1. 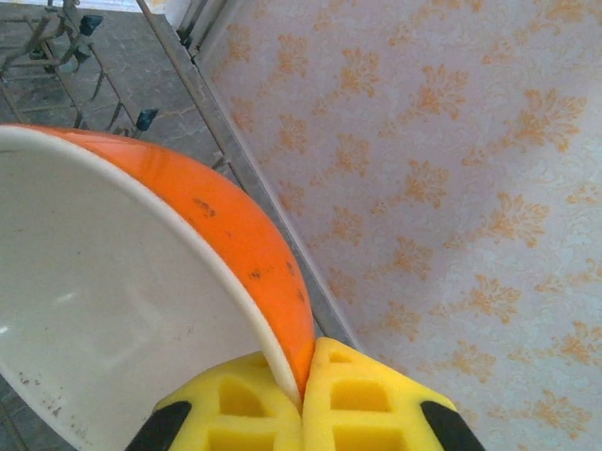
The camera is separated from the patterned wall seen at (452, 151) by 14 inches.
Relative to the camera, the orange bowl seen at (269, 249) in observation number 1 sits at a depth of 3 inches.
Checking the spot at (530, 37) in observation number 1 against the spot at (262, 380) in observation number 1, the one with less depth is the spot at (262, 380) in observation number 1.
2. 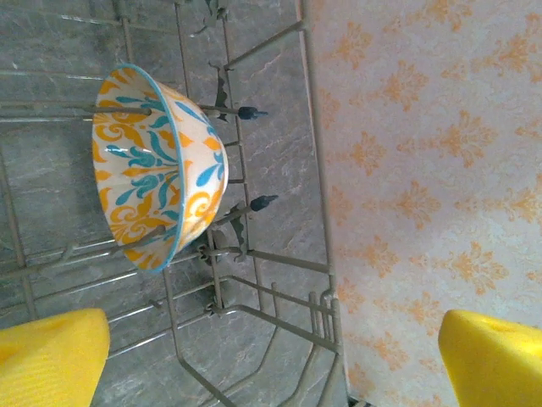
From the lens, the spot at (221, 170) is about 7 inches away.
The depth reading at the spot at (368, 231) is 18 inches.
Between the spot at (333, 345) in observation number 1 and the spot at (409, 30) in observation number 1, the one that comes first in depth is the spot at (333, 345) in observation number 1.
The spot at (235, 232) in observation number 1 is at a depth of 3 inches.
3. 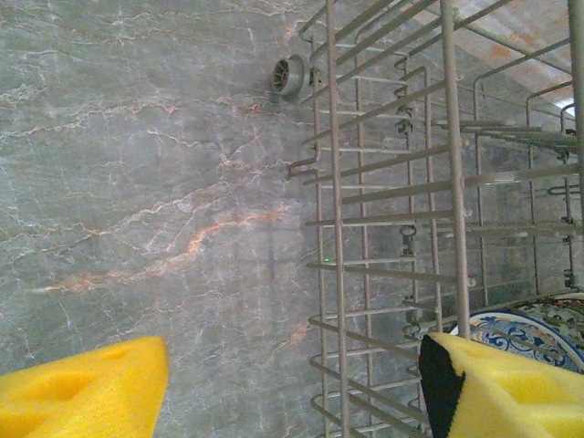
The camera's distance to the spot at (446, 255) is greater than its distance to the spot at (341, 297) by 7 inches.
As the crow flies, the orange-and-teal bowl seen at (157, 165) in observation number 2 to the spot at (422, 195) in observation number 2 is 12 inches.
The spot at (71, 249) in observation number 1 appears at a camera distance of 5 inches.
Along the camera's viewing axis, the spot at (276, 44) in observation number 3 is 12 inches out.
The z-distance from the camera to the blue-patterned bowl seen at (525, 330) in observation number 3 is 13 inches.
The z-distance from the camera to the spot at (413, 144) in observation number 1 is 15 inches.
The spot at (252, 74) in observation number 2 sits 14 inches from the camera.
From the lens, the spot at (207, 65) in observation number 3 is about 11 inches away.
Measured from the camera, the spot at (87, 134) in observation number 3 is 9 inches away.
